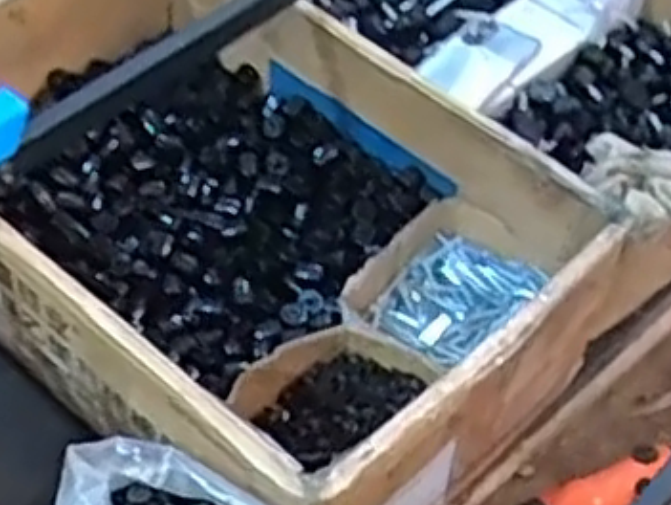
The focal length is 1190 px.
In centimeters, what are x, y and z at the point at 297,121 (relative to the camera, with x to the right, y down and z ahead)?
(-3.4, -11.5, 105.5)

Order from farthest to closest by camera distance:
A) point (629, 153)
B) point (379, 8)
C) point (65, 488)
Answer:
point (379, 8) → point (629, 153) → point (65, 488)

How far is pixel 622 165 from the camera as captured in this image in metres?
0.96

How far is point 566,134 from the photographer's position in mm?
1086

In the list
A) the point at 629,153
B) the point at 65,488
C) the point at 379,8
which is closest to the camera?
the point at 65,488

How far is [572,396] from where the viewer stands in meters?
1.00

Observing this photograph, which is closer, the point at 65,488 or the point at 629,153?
the point at 65,488

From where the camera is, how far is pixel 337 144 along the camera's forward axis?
1.04 meters

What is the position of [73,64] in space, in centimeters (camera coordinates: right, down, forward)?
(-24.5, -17.6, 112.6)

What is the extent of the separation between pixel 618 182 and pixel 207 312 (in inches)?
13.53

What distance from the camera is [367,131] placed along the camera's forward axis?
104.5 cm

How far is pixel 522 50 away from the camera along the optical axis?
1.14 metres

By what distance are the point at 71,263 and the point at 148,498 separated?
0.27m

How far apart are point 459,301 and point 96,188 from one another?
1.047 ft

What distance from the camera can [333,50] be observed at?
1.00 m

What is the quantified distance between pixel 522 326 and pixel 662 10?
19.89 inches

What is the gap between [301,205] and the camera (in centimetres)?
101.1

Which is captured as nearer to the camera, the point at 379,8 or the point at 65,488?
the point at 65,488

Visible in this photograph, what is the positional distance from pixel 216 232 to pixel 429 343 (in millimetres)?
210

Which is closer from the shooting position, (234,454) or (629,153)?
(234,454)

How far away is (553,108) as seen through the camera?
1.10m

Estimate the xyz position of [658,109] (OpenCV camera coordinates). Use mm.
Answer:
(310, -136, 1142)

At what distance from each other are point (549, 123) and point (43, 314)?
0.50m
